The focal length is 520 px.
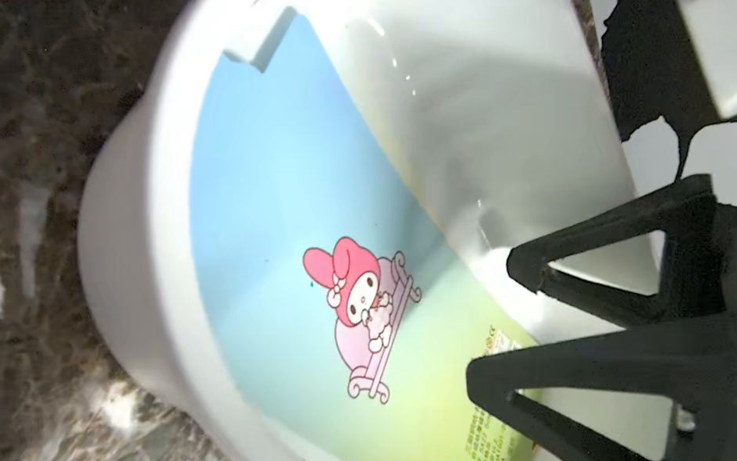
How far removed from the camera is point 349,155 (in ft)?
0.606

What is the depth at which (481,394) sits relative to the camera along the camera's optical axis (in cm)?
16.5

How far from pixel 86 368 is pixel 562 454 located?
0.436 ft

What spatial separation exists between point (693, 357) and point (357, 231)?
0.107m

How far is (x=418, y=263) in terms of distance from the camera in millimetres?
209

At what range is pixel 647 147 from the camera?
486 mm

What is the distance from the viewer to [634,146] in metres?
0.493

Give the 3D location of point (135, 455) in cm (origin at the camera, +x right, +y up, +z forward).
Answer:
(-5.7, -5.2, 12.6)

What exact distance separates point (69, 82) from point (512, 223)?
0.186m

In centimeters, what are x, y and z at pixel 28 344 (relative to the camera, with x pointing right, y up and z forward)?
(-7.3, -2.4, 11.4)

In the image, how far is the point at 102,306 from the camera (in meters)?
0.116

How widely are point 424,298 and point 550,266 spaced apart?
0.060 meters

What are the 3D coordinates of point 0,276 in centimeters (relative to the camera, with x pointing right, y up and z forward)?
(-7.7, -1.0, 11.2)

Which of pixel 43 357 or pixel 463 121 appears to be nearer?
pixel 43 357

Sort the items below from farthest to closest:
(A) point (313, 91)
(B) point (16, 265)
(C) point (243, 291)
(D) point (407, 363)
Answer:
(D) point (407, 363)
(A) point (313, 91)
(C) point (243, 291)
(B) point (16, 265)

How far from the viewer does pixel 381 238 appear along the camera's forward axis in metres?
0.194

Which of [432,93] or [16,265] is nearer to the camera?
[16,265]

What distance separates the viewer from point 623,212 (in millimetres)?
205

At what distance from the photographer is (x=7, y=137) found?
11.7 centimetres

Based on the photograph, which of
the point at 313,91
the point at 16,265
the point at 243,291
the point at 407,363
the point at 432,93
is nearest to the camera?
the point at 16,265

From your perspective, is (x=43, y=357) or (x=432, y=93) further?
(x=432, y=93)

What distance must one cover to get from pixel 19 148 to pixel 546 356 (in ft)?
0.457

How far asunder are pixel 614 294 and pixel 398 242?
0.096 meters
